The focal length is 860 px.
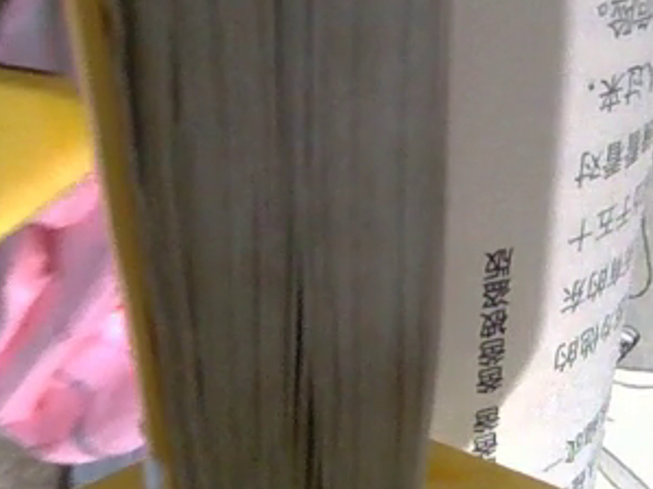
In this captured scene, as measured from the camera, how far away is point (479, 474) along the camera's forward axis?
0.082 m

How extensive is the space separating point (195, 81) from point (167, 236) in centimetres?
1.0

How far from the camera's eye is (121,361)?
41.9cm

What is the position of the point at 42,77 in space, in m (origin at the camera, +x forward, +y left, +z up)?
(0.250, 0.086, 0.050)

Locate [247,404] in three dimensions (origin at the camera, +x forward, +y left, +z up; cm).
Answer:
(5.9, 0.5, -1.1)

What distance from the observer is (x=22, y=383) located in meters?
0.450

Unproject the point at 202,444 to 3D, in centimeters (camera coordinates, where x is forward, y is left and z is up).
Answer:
(5.9, 0.8, -1.3)

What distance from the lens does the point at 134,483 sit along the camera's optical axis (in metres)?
0.079

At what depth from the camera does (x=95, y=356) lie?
42.3 centimetres

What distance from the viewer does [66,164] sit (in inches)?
9.60

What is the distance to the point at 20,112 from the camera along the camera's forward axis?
0.240 metres

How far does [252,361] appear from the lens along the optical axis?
0.058m

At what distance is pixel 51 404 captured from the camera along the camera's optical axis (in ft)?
1.549
